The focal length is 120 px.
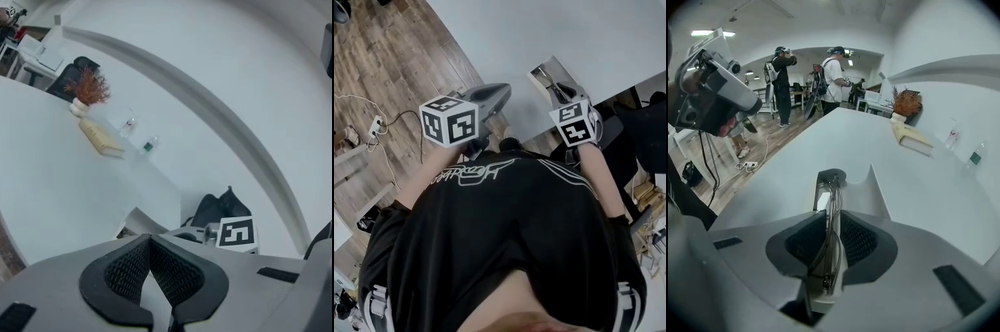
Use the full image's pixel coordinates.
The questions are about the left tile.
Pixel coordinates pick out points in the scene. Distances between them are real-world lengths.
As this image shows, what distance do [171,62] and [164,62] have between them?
71 mm

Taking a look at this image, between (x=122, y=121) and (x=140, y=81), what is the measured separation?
43.0 centimetres

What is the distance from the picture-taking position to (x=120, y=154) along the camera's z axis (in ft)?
1.841

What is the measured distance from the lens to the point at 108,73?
105.7 centimetres

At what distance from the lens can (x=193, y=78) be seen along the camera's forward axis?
84.2 centimetres

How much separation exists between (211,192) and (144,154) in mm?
652

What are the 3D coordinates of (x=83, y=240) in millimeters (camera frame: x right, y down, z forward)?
(-130, 119, 146)

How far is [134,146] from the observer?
1039 mm

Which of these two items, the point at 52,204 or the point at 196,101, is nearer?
the point at 52,204

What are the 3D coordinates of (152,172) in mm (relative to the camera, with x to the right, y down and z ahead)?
(-88, 44, 836)

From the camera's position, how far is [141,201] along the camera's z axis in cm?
40.1

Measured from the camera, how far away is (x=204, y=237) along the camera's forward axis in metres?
0.203

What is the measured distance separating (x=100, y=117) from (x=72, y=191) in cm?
100.7

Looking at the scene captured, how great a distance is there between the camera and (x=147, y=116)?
1.036 metres

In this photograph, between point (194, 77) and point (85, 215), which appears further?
point (194, 77)

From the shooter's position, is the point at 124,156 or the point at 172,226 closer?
the point at 172,226

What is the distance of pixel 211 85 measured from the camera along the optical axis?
32.77 inches

